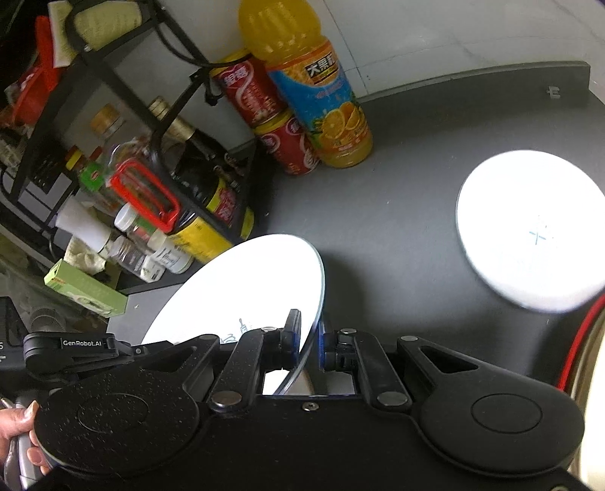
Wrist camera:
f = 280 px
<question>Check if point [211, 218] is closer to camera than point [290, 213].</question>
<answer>yes</answer>
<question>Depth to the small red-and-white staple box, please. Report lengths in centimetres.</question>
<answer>I can't see the small red-and-white staple box here.</answer>
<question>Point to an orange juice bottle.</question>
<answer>[321, 102]</answer>
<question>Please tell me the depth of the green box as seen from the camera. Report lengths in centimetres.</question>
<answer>I'd estimate 38.2 centimeters.</answer>
